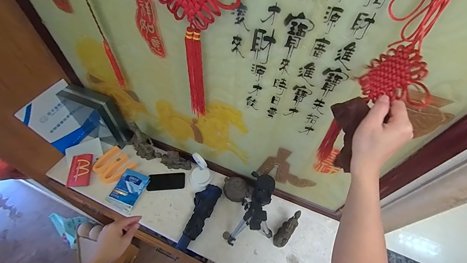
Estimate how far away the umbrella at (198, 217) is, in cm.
82.3
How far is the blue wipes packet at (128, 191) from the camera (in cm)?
87.4
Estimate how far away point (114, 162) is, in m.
0.930
